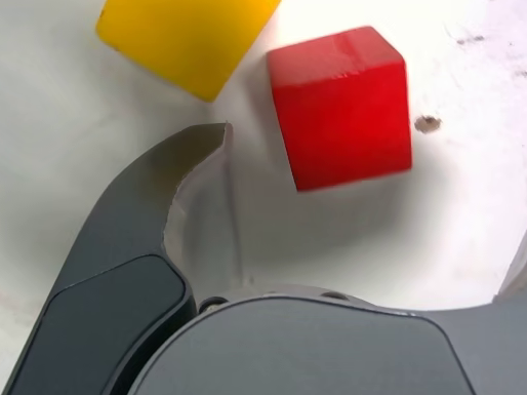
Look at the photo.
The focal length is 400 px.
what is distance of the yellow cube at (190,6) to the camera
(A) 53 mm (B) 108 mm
B
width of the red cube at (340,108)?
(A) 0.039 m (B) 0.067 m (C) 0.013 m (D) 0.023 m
A
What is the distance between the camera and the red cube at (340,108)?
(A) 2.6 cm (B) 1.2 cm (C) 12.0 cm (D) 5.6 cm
C
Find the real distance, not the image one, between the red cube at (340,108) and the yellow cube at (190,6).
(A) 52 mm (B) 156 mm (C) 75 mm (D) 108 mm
A
